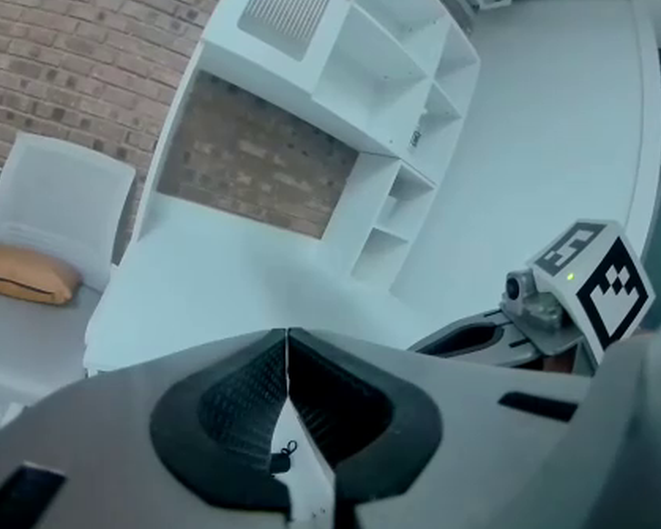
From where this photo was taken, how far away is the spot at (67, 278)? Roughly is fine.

43 centimeters

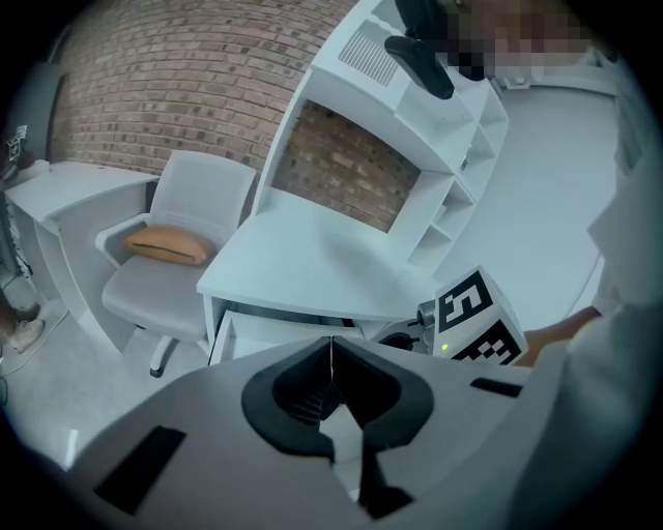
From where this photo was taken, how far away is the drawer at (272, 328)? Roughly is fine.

33 centimeters

